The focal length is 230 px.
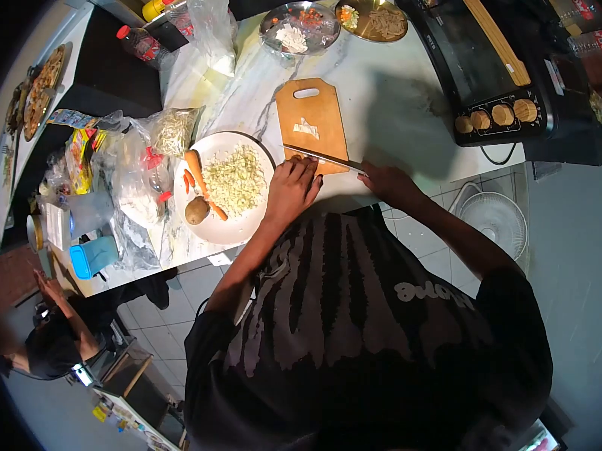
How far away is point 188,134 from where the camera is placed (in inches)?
18.10

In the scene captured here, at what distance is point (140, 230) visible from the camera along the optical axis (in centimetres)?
54.9

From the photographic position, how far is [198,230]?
52.7 centimetres

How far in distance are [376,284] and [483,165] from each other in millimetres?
552

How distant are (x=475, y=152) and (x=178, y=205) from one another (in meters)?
0.803

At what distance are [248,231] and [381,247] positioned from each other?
317mm

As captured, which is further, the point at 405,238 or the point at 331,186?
the point at 405,238

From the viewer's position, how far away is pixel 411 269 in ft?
0.835

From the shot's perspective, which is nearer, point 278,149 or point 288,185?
point 288,185

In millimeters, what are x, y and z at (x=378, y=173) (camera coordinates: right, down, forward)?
(151, -104, 434)

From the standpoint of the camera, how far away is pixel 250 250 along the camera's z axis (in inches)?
18.03

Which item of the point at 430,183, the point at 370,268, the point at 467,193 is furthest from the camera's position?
the point at 467,193

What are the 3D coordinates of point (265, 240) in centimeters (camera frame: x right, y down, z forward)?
(-7.1, 2.9, 45.8)

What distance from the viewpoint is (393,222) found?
145.1cm

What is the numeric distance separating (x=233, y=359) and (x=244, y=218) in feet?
1.174

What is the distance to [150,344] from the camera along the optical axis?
68.50 inches

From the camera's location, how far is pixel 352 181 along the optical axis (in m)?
0.502

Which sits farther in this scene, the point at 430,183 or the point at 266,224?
the point at 430,183

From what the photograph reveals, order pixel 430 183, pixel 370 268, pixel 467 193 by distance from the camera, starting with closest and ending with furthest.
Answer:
pixel 370 268, pixel 430 183, pixel 467 193

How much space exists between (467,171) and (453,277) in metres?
1.367

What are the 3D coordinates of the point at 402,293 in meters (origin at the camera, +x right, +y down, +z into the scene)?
(0.104, 0.071, 0.216)

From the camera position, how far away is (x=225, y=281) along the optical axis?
433mm

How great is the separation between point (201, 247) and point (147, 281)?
100.3cm
